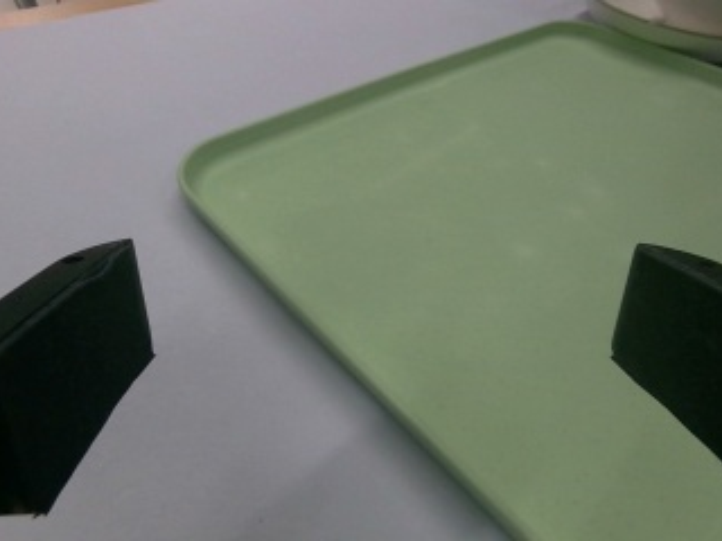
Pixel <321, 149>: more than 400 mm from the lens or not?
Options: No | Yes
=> No
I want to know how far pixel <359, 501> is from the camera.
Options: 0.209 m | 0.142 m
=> 0.142 m
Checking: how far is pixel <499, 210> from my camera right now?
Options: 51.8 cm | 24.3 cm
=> 24.3 cm
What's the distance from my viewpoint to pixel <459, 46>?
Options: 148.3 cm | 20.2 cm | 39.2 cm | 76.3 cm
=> 39.2 cm
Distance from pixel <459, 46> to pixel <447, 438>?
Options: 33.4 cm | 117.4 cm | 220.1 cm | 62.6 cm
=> 33.4 cm
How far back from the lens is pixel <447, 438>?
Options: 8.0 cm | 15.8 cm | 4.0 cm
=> 15.8 cm
